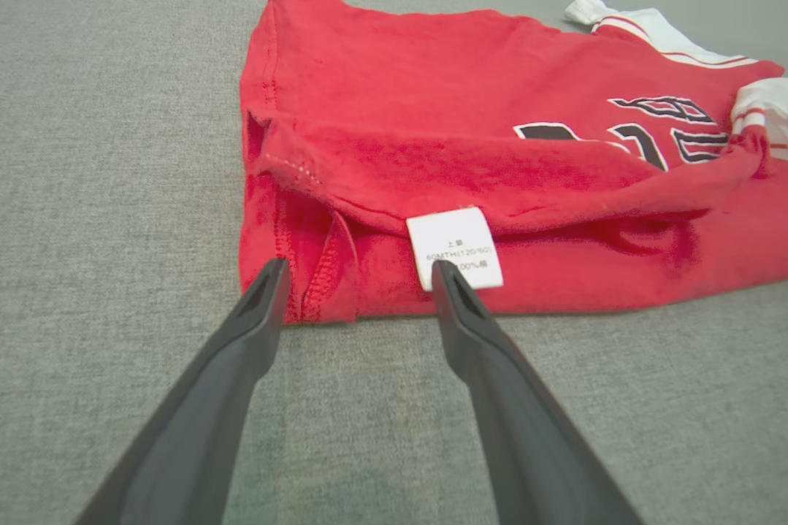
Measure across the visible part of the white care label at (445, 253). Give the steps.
Real span ~ 2.6 cm
Edges: (416, 260), (494, 244)
Span in pixels = sqrt((494 - 416)**2 + (260 - 244)**2) = 80 px
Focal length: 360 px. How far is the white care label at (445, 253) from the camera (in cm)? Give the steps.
Distance = focal length * real span / span in pixels = 360 * 2.6 / 80 = 11.7 cm
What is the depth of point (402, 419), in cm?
11.3
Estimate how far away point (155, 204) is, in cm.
14.1
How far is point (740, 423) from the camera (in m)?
0.12
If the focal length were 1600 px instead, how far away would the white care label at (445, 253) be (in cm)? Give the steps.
Distance = focal length * real span / span in pixels = 1600 * 2.6 / 80 = 52.0 cm
